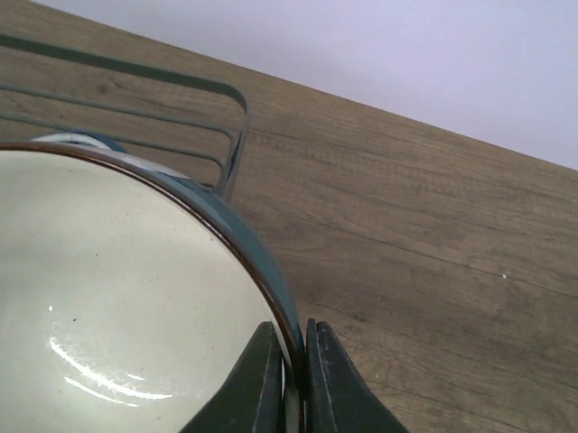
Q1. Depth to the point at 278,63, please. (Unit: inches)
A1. 15.4

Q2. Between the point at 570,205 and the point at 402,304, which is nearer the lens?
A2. point at 402,304

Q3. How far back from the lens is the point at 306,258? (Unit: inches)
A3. 11.9

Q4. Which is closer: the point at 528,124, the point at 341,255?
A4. point at 341,255

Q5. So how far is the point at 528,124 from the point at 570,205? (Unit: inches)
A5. 3.9

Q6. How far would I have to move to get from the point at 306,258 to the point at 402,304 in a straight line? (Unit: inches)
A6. 3.5

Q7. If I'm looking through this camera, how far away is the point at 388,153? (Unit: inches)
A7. 14.7

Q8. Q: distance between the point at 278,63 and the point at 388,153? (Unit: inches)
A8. 6.2

